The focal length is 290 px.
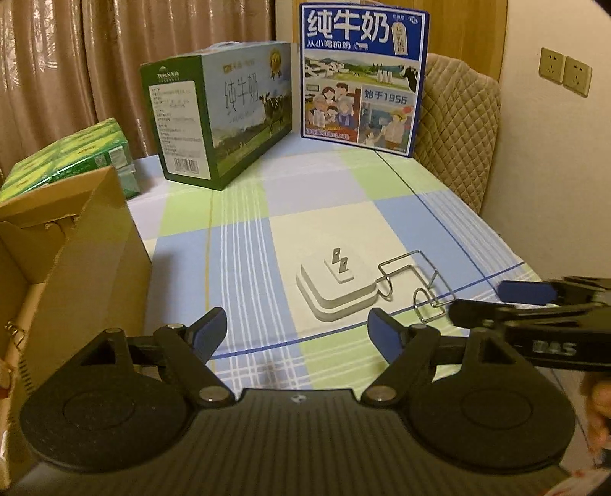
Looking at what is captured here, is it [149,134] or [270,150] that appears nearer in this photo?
[270,150]

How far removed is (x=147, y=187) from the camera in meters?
0.426

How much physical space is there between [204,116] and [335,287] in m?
0.272

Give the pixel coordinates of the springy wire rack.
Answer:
(420, 291)

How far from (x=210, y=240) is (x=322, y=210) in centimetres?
14.7

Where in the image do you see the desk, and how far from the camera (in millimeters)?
(244, 244), 322 millimeters

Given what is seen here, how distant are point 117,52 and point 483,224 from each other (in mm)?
1436

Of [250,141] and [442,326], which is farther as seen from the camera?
[250,141]

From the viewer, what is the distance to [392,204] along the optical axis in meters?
0.381

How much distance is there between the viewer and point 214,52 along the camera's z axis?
11.61 inches

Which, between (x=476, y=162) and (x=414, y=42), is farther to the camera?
(x=476, y=162)

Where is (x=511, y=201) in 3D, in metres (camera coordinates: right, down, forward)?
(0.671, -0.129, 0.712)

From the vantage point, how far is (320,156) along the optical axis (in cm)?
49.1

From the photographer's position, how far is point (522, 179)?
0.646 meters

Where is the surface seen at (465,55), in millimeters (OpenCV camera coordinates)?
(440, -493, 537)

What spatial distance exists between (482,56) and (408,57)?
0.430m

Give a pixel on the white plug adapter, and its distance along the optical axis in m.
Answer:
[336,288], 0.240 m

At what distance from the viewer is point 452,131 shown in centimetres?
60.4

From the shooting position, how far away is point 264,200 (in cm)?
38.8

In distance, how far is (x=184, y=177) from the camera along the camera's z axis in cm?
41.8
